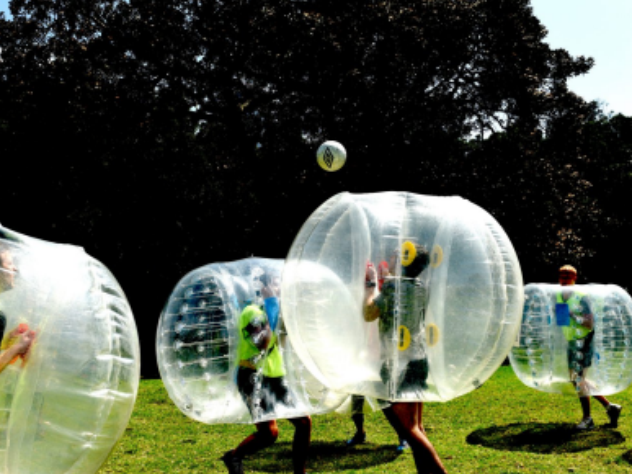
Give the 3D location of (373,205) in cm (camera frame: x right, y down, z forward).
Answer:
(42, -24, 499)

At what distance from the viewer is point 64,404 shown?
3680 millimetres

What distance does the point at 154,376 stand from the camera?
1742cm

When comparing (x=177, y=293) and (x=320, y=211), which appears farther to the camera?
(x=177, y=293)

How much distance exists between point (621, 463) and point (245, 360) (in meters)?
4.19

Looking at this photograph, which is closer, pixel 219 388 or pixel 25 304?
pixel 25 304

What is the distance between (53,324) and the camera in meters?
3.72

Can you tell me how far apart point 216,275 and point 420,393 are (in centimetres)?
281

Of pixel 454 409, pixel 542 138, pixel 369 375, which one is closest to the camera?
pixel 369 375

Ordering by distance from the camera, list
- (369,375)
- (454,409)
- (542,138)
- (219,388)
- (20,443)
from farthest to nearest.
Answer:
(542,138), (454,409), (219,388), (369,375), (20,443)

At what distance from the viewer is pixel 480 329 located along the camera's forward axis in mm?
4643

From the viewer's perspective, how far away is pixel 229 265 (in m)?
6.88

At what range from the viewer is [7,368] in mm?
3612

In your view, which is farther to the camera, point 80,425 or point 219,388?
point 219,388

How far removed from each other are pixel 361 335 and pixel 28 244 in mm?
2289

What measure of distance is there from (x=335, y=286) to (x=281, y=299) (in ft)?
1.62

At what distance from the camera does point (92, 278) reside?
4.05 meters

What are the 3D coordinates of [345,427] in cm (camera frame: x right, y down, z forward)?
(41, 265, 928)

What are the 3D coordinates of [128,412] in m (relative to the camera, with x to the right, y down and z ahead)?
(-1.13, 1.06, 3.99)

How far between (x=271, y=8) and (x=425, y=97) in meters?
4.64

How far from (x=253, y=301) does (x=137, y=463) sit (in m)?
2.37

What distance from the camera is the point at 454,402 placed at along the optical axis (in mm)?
11448

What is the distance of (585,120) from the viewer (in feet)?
66.9
